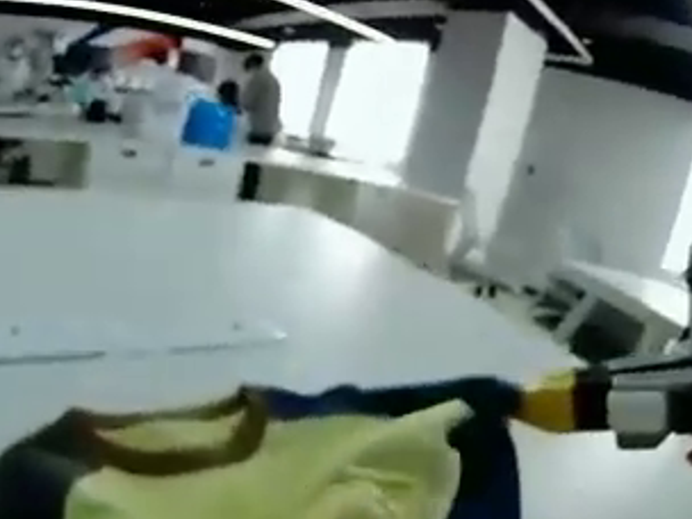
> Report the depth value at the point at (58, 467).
Somewhere near 18.0 cm.
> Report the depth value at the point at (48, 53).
Somewhere near 480.8 cm.
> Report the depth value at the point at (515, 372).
Somewhere near 51.1 cm.
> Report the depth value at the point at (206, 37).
Somewhere near 592.5 cm.
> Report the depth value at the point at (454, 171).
Somewhere near 403.8 cm.
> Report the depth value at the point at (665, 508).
Somewhere near 30.9 cm.
